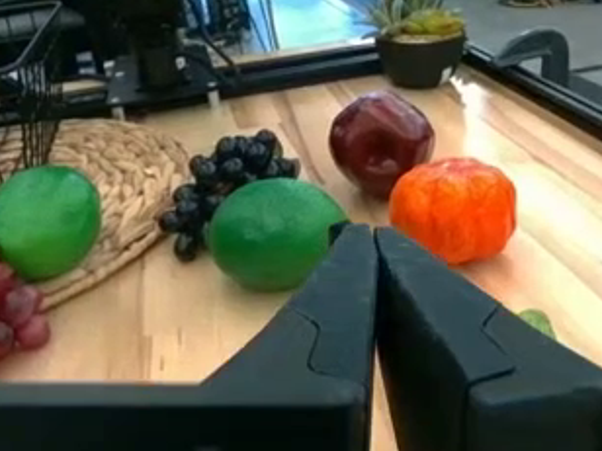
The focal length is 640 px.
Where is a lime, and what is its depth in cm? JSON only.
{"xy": [276, 215], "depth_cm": 37.1}
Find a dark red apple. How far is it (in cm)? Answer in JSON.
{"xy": [382, 143], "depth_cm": 45.5}
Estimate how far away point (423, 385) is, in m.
0.075
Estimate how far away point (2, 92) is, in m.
0.674
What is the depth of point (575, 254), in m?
0.399
